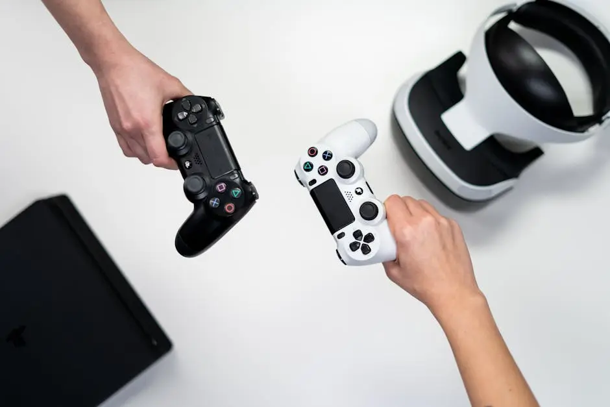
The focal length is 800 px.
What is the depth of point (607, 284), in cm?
110.9
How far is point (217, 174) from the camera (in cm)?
85.5
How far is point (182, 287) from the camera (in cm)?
108.4
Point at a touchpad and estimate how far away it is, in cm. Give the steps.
Position in the image: (332, 206)
Edge pixels: (321, 184), (343, 227)
Apparent size = √((343 - 321)² + (227 - 184)²) = 48 px
Actual size ≈ 5.2 cm
Distance from the camera = focal length × actual size / apparent size = 800 × 5.2 / 48 = 86.7 cm
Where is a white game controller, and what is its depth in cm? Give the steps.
Position in the image: (348, 194)
Edge pixels: (331, 132), (368, 264)
Apparent size = √((368 - 331)² + (264 - 132)²) = 137 px
Actual size ≈ 14.9 cm
Distance from the camera = focal length × actual size / apparent size = 800 × 14.9 / 137 = 87.0 cm
